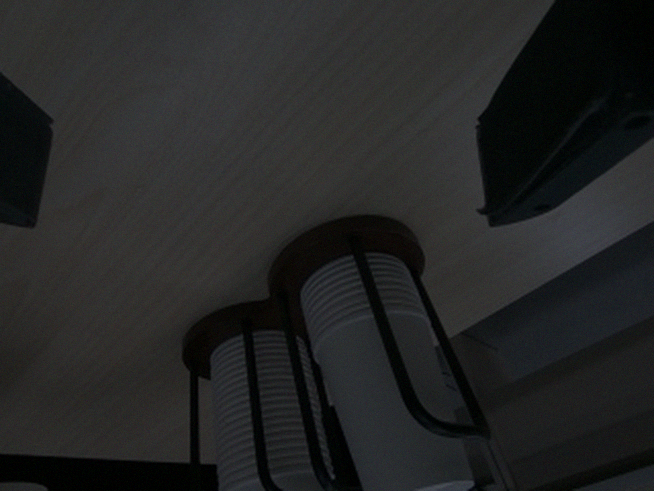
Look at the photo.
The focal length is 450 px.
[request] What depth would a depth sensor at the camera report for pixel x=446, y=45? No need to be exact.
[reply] 20 cm
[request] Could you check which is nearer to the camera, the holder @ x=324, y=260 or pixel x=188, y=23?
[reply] pixel x=188, y=23
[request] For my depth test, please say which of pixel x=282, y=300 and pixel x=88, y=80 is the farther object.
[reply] pixel x=282, y=300
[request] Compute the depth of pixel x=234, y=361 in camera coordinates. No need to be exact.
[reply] 31 cm
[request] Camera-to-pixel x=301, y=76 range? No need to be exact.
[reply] 19 cm
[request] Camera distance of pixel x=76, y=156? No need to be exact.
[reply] 20 cm
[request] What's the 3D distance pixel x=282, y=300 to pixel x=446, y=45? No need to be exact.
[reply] 17 cm
